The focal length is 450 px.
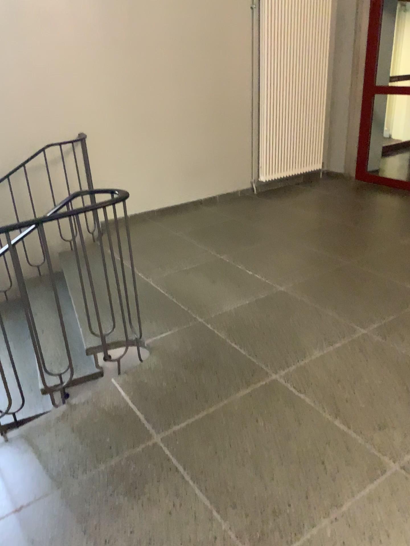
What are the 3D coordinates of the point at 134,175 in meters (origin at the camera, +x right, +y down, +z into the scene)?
(-0.70, -0.92, 4.53)

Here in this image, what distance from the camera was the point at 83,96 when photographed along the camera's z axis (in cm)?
403

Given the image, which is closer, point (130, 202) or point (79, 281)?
point (79, 281)

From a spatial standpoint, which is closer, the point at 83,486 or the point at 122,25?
the point at 83,486

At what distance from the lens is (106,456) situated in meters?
1.87

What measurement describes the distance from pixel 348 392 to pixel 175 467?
892 millimetres

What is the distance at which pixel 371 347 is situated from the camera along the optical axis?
2465 mm

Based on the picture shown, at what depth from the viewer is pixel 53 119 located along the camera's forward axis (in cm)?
395

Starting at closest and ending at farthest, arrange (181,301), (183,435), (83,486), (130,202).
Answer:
(83,486) < (183,435) < (181,301) < (130,202)

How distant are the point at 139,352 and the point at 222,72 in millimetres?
3343

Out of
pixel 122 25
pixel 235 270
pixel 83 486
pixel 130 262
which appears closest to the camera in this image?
pixel 83 486

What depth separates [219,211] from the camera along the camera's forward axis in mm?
4789

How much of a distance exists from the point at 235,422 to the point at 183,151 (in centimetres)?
339

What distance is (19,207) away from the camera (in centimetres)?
386

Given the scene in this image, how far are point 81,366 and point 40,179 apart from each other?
2.00 meters

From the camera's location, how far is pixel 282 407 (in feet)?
6.82

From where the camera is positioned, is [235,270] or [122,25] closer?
[235,270]

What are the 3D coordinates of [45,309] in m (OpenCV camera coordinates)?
(-1.18, 0.31, 3.37)

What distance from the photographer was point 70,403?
227 cm

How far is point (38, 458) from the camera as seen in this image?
189 centimetres

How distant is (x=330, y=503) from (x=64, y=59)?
3.80 meters

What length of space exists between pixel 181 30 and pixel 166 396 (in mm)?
3626

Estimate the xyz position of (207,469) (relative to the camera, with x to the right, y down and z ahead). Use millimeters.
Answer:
(12, 797, 1783)
